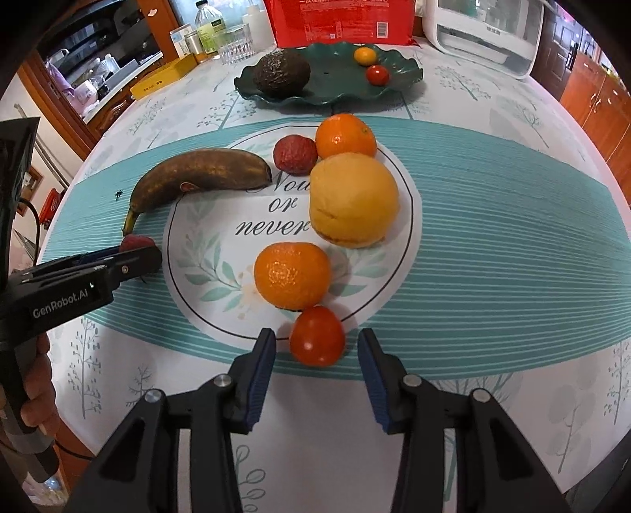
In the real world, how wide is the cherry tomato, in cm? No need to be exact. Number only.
3

